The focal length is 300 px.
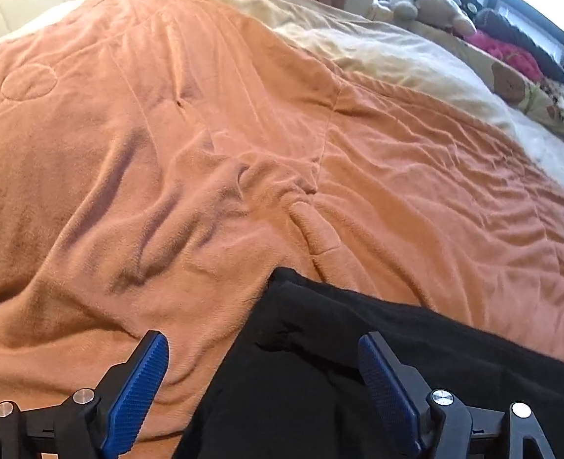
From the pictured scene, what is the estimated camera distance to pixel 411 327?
0.187 m

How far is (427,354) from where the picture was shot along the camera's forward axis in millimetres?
178

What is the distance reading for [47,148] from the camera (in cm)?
16.5

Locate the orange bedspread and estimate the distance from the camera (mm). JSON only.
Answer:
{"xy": [110, 207], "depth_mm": 193}

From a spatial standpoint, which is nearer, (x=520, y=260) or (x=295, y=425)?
(x=295, y=425)

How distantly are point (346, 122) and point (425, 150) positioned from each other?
0.119m

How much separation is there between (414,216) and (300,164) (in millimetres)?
123

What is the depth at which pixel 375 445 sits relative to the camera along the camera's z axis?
12.9cm

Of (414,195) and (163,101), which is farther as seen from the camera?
(414,195)

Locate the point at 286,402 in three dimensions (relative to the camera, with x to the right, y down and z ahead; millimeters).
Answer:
(4, 91, 143)

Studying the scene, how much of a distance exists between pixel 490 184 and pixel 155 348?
1.562ft

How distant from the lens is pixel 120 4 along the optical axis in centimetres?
31.2

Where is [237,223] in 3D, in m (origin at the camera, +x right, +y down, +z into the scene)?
(-0.034, -0.004, 0.233)

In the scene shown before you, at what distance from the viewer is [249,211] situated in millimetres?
243

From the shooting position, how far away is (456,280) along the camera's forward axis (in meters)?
0.228

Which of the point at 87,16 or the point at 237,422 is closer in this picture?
the point at 237,422

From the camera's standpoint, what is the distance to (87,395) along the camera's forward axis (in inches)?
2.50

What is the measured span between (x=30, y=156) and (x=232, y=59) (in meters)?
0.304
